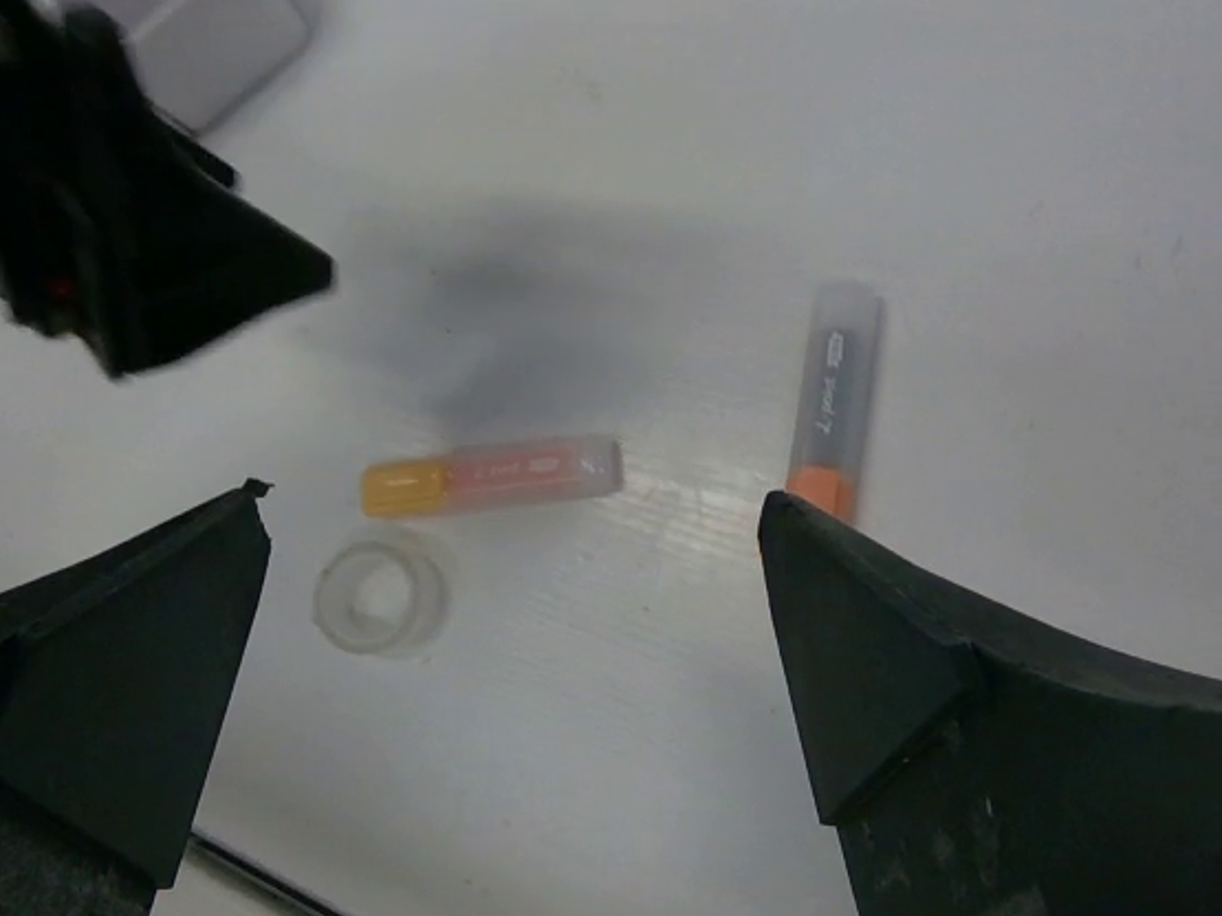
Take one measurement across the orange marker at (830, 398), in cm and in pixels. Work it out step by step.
Physical span ~ 2.4 cm
Edges: (802, 394), (868, 404)
Span in the image = sqrt((868 - 802)**2 + (404 - 394)**2) = 67 px
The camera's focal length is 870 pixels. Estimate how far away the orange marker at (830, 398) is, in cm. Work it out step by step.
Distance from the camera = focal length * physical span / span in the image = 870 * 2.4 / 67 = 31.2 cm
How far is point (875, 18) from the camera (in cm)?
36.0
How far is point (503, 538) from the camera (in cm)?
36.9
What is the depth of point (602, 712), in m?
0.336
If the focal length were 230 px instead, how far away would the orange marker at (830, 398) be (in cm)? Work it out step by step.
Distance from the camera = focal length * physical span / span in the image = 230 * 2.4 / 67 = 8.2 cm
